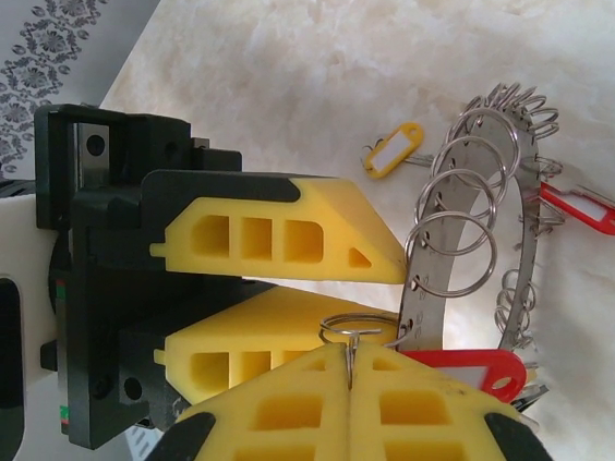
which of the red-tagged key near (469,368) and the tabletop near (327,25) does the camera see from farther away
the tabletop
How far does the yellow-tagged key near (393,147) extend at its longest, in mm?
48 mm
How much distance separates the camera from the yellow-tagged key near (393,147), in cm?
29.8 cm
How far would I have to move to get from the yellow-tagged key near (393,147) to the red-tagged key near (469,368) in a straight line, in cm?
20.2 cm
